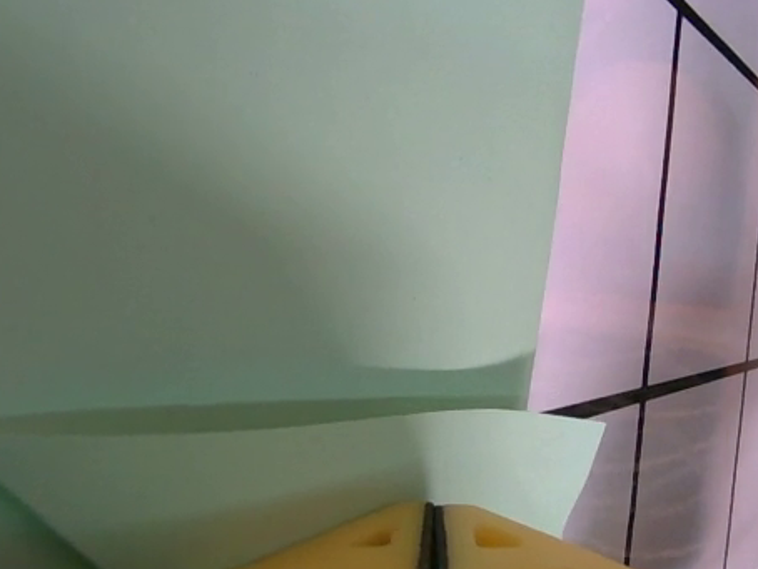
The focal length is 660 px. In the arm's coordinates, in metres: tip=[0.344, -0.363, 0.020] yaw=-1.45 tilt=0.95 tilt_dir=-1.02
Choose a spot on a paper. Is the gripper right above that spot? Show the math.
Paper: at (167, 511)
Spot straight below the gripper: (389, 517)
Error right in the picture ≈ -0.036 m
Error up in the picture ≈ 0.013 m
Picture right, in the arm's axes = (cos(yaw), sin(yaw)) = (cos(-1.45), sin(-1.45)) = (0.121, -0.993)
Picture up, in the arm's axes = (-sin(yaw), cos(yaw)) = (0.993, 0.121)
Move = error right × picture right + error up × picture up = -0.036 × (0.121, -0.993) + 0.013 × (0.993, 0.121) = (0.009, 0.037) m
Target = tip + move = (0.344, -0.363) + (0.009, 0.037) = (0.353, -0.326) m
Length of the move = √(0.009² + 0.037²) = 0.038 m
Lined up (within 0.02 m)? 0.038 ≥ 0.02, so no
